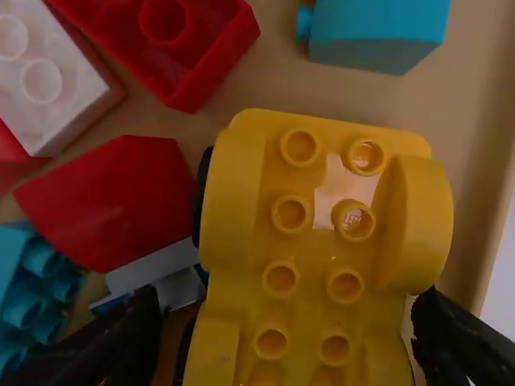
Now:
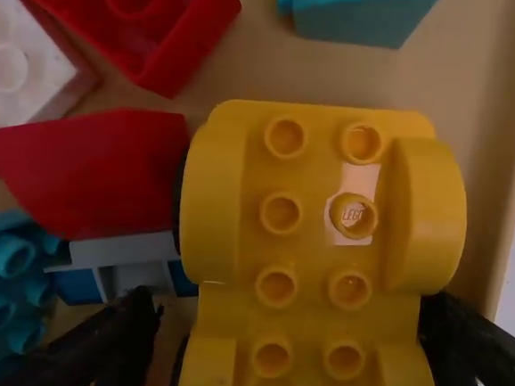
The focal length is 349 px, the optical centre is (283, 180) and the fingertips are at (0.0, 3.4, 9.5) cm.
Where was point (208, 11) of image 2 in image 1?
[233, 40]
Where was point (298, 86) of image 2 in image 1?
[310, 105]
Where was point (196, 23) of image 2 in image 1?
[221, 51]
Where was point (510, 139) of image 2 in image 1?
[498, 163]
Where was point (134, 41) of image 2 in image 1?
[161, 62]
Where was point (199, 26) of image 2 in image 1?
[223, 53]
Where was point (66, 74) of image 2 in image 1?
[97, 90]
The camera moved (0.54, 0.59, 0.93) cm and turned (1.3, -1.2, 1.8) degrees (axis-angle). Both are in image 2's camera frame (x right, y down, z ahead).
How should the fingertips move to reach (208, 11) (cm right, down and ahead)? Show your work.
Match in image 1: (233, 40)
Lens distortion: small
Without the rotation = (233, 40) rotated by (-1.3, 1.2, -1.8) degrees = (237, 51)
Parallax in y = 51 − 11 = 40 px
Pixels from centre = 51 − 180 = -129 px
Depth = (focal length × move down − pixels from centre × move ahead) ÷ parallax = (349 × 0.59 − (-129) × 0.93) ÷ 40 = (205.91 − (-119.97)) ÷ 40 = 325.88 ÷ 40 = 8.1 cm
Right of the camera = (x − centre x) × depth ÷ focal length = (208 − 283) × 8.1 ÷ 349 = -1.7 cm
Down from the camera = (y − centre y) × depth ÷ focal length = (11 − 180) × 8.1 ÷ 349 = -3.9 cm
Offset = (right, down, depth) − fingertips = (-1.7, -3.9, 8.1) − (0.0, 3.4, 9.5) = (-1.7, -7.3, -1.4) cm
Between the fingers? no
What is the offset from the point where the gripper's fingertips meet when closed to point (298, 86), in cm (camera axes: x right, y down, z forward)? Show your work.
Match in image 1: (310, 105)
Lens distortion: small
Without the rotation = (310, 105) rotated by (-1.3, 1.2, -1.8) degrees = (315, 112)
Parallax in y = 112 − 86 = 26 px
Pixels from centre = 112 − 180 = -68 px
Depth = (focal length × move down − pixels from centre × move ahead) ÷ parallax = (349 × 0.59 − (-68) × 0.93) ÷ 26 = (205.91 − (-63.24)) ÷ 26 = 269.15 ÷ 26 = 10.4 cm
Right of the camera = (x − centre x) × depth ÷ focal length = (298 − 283) × 10.4 ÷ 349 = 0.4 cm
Down from the camera = (y − centre y) × depth ÷ focal length = (86 − 180) × 10.4 ÷ 349 = -2.8 cm
Offset = (right, down, depth) − fingertips = (0.4, -2.8, 10.4) − (0.0, 3.4, 9.5) = (0.4, -6.2, 0.9) cm
Between the fingers? no
